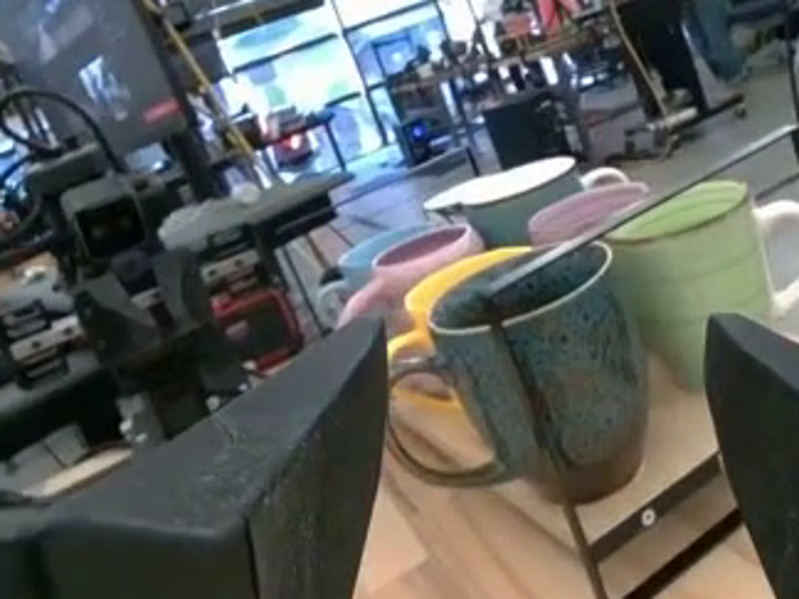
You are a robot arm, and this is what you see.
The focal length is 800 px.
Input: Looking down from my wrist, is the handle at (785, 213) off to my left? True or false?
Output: false
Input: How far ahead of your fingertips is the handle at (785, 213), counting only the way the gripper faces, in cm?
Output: 33.6 centimetres
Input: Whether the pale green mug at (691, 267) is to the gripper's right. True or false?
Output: true
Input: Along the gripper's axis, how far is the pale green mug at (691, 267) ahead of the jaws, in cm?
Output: 29.5 centimetres
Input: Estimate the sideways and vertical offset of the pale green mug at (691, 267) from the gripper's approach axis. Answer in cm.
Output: 10.2 centimetres right and 12.5 centimetres down
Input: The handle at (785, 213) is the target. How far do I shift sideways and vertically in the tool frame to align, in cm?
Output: 16.5 centimetres right and 11.0 centimetres down
